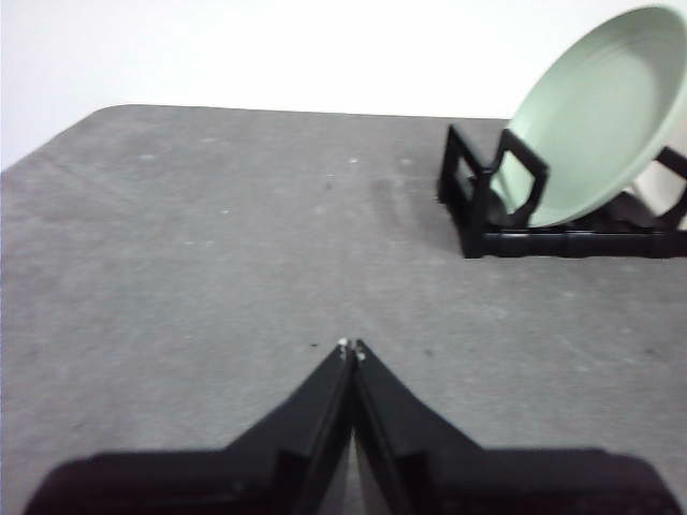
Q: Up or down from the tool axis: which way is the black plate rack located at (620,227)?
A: The gripper should go down.
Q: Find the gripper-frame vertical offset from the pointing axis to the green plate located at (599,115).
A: It's 1.5 inches up in the gripper's frame.
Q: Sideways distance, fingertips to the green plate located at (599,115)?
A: Should be 8.4 inches right.
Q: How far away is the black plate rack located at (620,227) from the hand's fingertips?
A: My estimate: 15.1 inches.
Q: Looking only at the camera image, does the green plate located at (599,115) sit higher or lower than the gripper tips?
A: The green plate located at (599,115) is higher in the camera image.
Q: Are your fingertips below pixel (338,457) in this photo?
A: No.
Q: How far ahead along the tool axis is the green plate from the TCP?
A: The green plate is 12.8 inches ahead.
